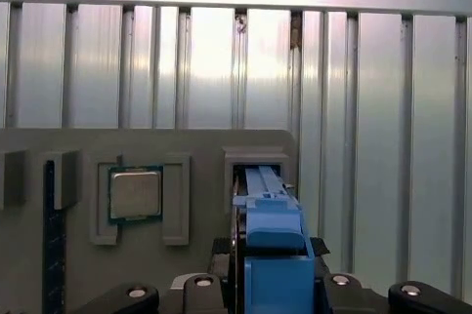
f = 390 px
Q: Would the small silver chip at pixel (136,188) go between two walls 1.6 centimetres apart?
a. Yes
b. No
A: b
